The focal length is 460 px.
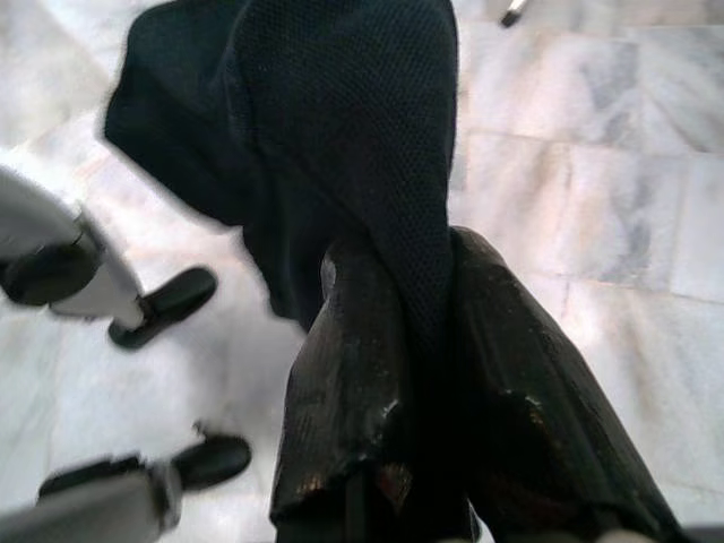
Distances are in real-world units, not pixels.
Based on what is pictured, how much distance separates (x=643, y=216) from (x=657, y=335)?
0.205 meters

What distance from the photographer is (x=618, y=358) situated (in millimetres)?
710

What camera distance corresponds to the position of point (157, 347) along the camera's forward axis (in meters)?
0.700

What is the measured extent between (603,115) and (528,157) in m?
0.171

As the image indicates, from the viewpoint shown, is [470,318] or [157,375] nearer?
[470,318]

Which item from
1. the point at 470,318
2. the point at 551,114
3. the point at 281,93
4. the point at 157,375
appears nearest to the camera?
the point at 470,318

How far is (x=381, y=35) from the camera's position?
7.0cm

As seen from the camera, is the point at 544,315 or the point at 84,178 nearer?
the point at 544,315

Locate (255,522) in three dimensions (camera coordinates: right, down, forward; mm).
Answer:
(-158, 362, 638)

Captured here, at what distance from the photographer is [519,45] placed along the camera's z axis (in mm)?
869

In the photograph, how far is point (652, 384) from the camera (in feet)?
2.294

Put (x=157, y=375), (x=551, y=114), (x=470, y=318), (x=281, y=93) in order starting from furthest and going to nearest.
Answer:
(x=551, y=114)
(x=157, y=375)
(x=281, y=93)
(x=470, y=318)

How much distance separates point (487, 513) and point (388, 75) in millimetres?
65

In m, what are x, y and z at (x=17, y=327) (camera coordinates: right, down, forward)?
(-0.545, 0.096, 0.701)

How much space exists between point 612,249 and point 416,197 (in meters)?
0.802

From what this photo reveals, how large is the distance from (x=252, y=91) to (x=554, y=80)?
90.4 centimetres

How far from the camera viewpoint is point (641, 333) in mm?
720

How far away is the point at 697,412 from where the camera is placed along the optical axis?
688 millimetres

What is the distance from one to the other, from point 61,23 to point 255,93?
1073 mm

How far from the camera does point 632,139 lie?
821 mm

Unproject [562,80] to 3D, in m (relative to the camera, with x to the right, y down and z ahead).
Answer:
(0.368, -0.348, 0.850)

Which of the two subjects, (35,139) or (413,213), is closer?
(413,213)

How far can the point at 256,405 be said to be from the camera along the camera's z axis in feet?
2.233
